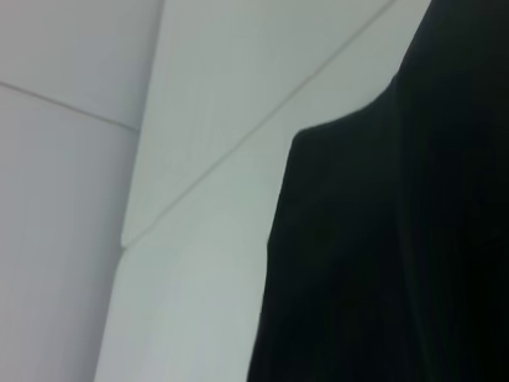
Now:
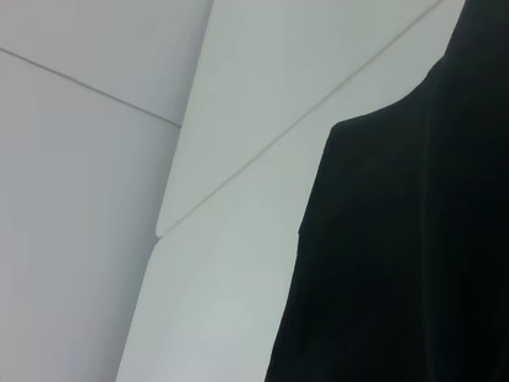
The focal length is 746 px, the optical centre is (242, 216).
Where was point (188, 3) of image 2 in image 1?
[139, 3]
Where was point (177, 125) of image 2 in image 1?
[136, 130]
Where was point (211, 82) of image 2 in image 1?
[169, 84]
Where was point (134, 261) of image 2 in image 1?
[100, 273]
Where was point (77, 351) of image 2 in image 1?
[46, 371]
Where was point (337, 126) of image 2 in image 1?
[300, 135]
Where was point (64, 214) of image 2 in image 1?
[24, 229]
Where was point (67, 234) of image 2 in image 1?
[28, 250]
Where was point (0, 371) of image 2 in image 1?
out of view
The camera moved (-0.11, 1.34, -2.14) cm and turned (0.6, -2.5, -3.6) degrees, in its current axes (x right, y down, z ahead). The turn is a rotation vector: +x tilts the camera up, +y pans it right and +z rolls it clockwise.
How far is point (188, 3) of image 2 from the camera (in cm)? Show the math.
Same point in image 1: (139, 3)
Lens distortion: small
Without the rotation = (139, 3) rotated by (-0.6, 2.5, 3.6) degrees = (185, 7)
Parallax in y = 7 - 3 = 4 px, too small to triangulate
Depth by eye ≈ 108.6 cm
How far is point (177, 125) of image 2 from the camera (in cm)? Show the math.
Same point in image 1: (136, 130)
Lens distortion: small
Without the rotation = (136, 130) rotated by (-0.6, 2.5, 3.6) degrees = (174, 133)
Parallax in y = 133 - 125 = 8 px, too small to triangulate
Depth by eye ≈ 103.2 cm
